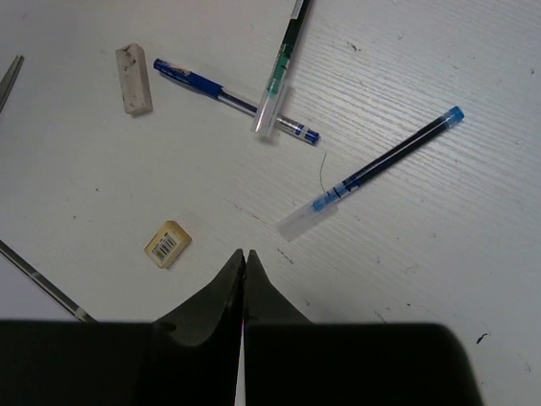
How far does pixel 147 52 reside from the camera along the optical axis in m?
0.31

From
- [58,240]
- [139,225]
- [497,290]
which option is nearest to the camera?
[497,290]

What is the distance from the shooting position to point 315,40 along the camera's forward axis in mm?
271

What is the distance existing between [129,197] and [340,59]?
0.656 feet

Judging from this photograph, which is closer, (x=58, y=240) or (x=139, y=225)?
(x=139, y=225)

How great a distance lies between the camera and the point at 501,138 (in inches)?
9.24

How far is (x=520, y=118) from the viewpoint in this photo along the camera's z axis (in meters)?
0.23

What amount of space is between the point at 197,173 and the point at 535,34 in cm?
24.0

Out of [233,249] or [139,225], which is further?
[139,225]

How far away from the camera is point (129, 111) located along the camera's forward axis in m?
0.31

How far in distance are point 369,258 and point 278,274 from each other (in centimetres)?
6.6

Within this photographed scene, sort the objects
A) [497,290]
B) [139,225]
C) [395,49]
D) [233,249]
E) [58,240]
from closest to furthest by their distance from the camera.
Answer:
[497,290], [395,49], [233,249], [139,225], [58,240]

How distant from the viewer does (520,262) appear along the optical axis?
0.755 ft

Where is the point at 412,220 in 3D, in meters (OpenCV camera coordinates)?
(0.094, 0.012, 0.249)

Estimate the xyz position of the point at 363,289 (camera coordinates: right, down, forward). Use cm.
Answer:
(6.4, 5.9, 25.8)

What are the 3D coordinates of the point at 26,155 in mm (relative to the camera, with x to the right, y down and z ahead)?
(-233, -45, 351)

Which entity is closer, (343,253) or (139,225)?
(343,253)

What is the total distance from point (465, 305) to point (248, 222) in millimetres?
156

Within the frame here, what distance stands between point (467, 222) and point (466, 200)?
1.4 centimetres

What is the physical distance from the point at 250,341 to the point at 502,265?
24.9 cm

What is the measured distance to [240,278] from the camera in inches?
4.37

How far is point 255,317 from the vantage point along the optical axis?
0.08m

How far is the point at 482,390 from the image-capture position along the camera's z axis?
23.4 cm
